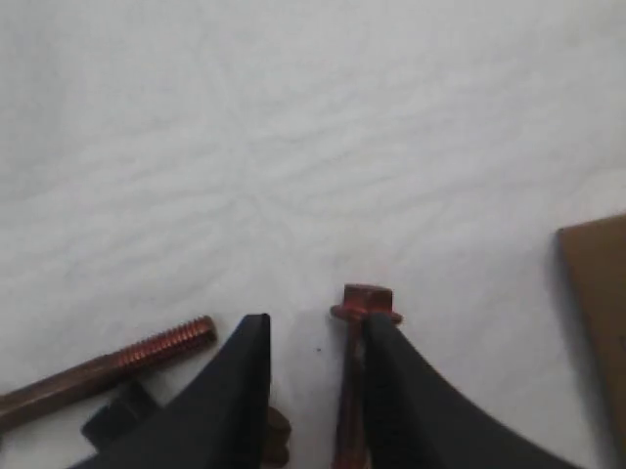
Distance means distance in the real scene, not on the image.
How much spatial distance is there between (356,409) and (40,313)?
9.8cm

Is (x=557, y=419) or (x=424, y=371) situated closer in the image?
(x=424, y=371)

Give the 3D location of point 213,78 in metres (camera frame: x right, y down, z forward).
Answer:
(-0.035, -0.045, 0.160)

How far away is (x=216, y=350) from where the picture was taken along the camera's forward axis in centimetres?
14.6

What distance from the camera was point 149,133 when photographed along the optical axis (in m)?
0.156

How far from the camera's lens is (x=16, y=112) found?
15.5 centimetres

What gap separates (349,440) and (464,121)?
0.107 metres

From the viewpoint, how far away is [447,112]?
0.163 meters

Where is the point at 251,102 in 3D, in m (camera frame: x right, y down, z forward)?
(-0.022, -0.037, 0.160)

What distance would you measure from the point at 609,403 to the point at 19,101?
20.8 centimetres

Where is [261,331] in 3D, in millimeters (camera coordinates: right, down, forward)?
(-12, 25, 102)

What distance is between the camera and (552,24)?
170mm

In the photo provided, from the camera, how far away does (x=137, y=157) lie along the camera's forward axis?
15.5 centimetres

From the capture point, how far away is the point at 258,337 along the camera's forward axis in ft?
0.326

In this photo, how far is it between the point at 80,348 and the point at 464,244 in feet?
0.403

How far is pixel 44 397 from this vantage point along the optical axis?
13.4 centimetres

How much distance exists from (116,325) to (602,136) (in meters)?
0.170

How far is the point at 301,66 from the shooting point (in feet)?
0.534

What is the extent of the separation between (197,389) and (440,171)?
10.9 cm

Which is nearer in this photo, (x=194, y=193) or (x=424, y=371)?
(x=424, y=371)

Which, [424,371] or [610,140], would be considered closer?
[424,371]
